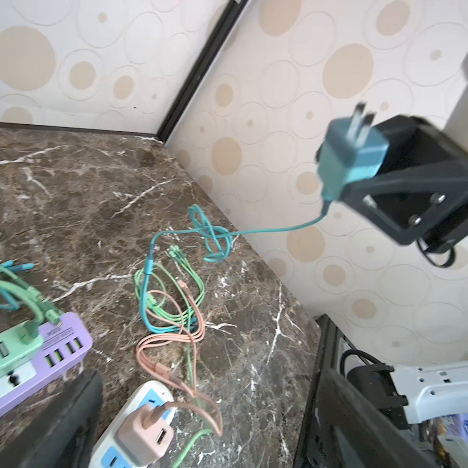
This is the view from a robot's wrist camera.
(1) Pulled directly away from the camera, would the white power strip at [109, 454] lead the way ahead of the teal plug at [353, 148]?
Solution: Yes
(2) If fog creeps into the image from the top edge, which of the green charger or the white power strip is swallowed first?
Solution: The green charger
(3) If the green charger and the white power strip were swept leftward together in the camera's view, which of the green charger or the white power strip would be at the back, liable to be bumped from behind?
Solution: The white power strip
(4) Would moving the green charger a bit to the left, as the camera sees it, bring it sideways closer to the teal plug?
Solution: No
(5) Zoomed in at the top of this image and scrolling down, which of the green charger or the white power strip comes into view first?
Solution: The green charger
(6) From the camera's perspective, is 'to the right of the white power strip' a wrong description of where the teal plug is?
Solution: No
